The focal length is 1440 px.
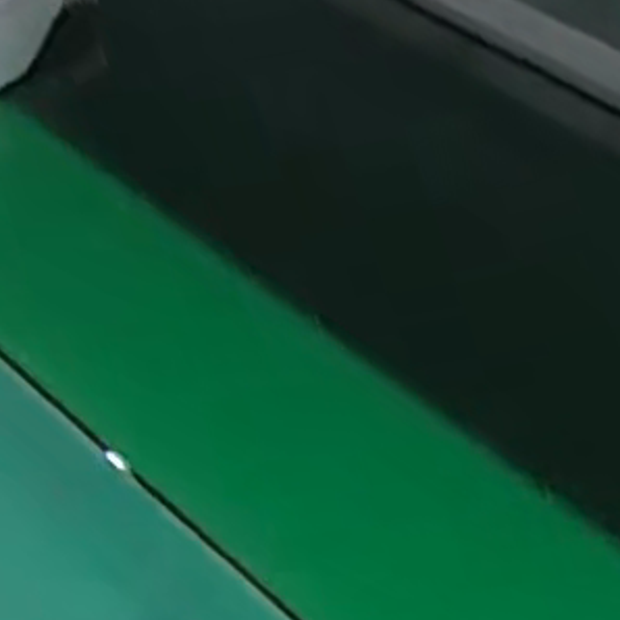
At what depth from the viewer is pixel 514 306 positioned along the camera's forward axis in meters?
1.186

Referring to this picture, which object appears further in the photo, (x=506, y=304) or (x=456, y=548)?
(x=506, y=304)

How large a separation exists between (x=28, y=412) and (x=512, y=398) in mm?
599

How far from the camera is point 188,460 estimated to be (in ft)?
2.464

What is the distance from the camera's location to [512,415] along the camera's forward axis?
48.20 inches

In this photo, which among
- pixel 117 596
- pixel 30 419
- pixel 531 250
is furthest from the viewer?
pixel 531 250

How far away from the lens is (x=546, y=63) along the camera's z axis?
0.986m

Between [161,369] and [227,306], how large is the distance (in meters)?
0.049

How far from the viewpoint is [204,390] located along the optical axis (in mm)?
758

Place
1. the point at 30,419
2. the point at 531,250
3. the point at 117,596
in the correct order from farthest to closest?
the point at 531,250, the point at 30,419, the point at 117,596

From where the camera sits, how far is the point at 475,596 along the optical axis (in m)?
0.718

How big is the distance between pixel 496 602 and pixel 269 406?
153 millimetres

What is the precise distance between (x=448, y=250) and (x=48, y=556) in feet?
1.938

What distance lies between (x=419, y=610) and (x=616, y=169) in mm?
451

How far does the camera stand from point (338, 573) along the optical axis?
724mm

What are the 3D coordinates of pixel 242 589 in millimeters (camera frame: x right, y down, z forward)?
(-29, 122, 620)

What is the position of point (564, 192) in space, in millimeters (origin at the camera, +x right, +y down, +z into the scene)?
(191, -88, 1094)

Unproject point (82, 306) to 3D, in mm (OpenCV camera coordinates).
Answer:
(-127, -2, 796)

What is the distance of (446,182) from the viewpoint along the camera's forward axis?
3.702 feet

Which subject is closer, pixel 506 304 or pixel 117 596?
pixel 117 596

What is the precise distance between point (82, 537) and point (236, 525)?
108mm

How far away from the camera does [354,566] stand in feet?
2.387
